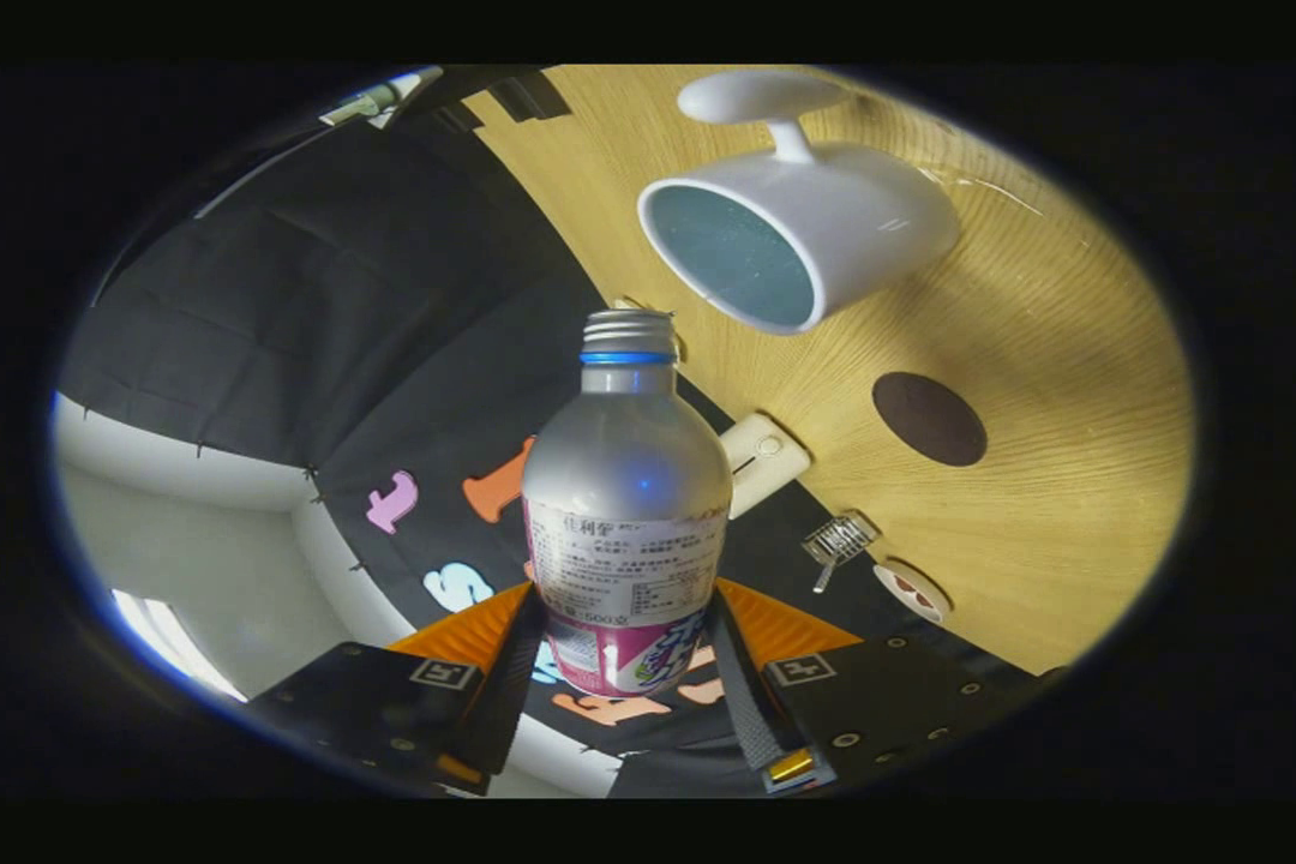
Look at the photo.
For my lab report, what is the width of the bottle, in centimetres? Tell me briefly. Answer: The span of the bottle from edge to edge is 6 cm.
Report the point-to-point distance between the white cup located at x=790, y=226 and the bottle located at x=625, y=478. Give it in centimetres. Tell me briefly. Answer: The white cup located at x=790, y=226 and the bottle located at x=625, y=478 are 8 cm apart.
